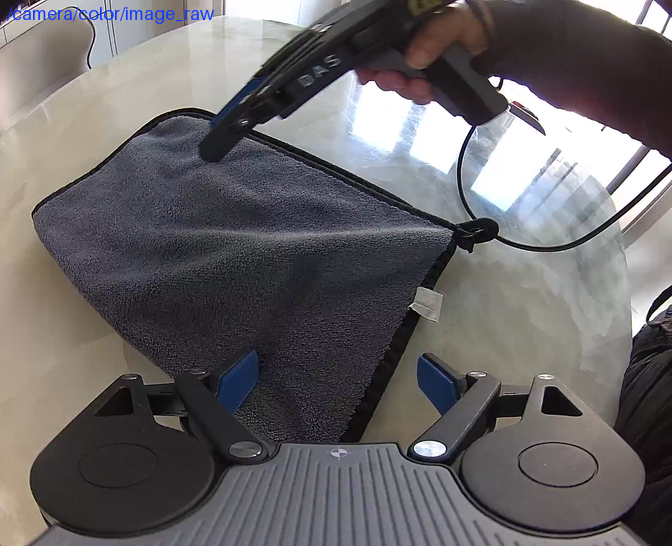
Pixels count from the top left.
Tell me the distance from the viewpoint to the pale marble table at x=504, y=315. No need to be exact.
21 centimetres

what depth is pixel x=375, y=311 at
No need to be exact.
18 centimetres

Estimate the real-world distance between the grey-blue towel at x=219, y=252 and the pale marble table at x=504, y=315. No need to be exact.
20 centimetres

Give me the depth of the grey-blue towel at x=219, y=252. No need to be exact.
18 centimetres

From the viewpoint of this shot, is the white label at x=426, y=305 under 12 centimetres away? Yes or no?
No

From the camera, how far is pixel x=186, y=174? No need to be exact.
20 centimetres

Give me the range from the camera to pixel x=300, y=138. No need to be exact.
26 centimetres

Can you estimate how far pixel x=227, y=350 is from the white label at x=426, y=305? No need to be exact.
12 centimetres

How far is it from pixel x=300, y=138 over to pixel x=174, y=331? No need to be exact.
20 centimetres

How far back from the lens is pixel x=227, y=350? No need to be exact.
16 centimetres

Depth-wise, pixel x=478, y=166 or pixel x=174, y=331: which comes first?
Pixel x=174, y=331

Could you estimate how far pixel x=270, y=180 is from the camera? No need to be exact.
21 centimetres

